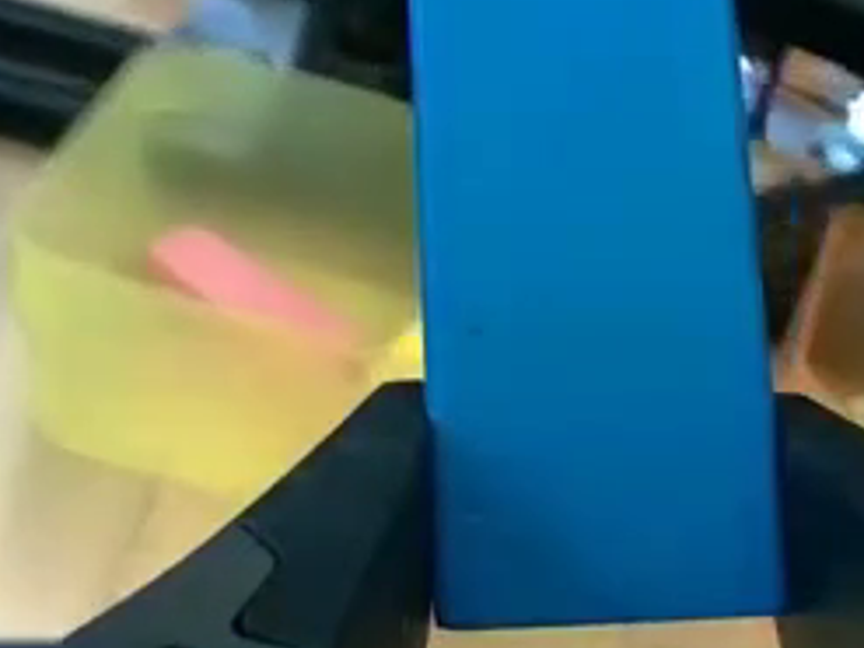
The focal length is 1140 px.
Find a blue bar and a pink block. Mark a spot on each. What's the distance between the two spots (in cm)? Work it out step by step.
Blue bar: at (585, 134), depth ≈ 10.0 cm
Pink block: at (260, 281), depth ≈ 35.5 cm
Gap across the image ≈ 7.7 cm
Depth gap = 35.5 - 10.0 = 25.5 cm
Straight-line distance = sqrt(gap across the image^2 + depth gap^2) = sqrt(7.7^2 + 25.5^2) = 26.6 cm
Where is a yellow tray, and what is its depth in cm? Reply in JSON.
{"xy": [148, 309], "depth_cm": 27.0}
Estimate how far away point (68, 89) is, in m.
0.420
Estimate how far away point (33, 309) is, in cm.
27.3
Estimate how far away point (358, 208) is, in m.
0.405
